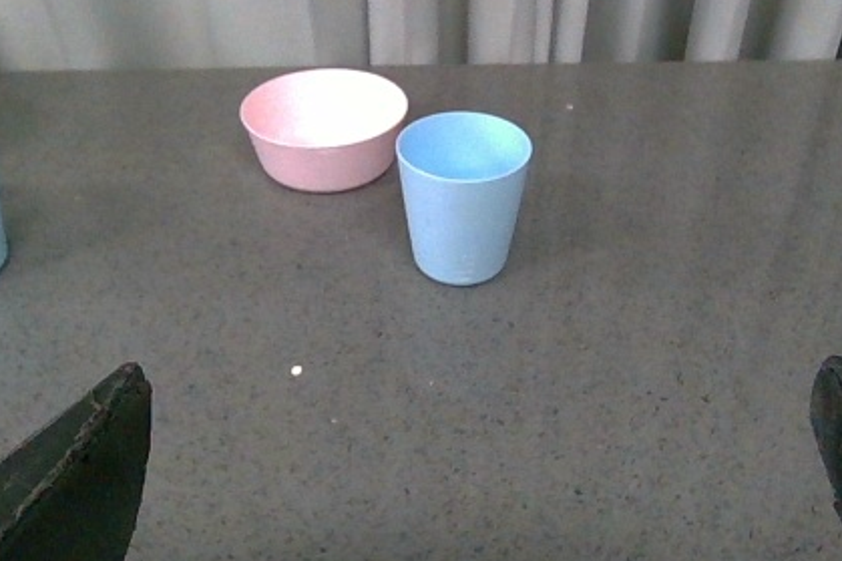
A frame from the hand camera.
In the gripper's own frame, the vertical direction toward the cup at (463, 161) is down.
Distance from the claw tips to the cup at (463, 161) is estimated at 0.402 m.
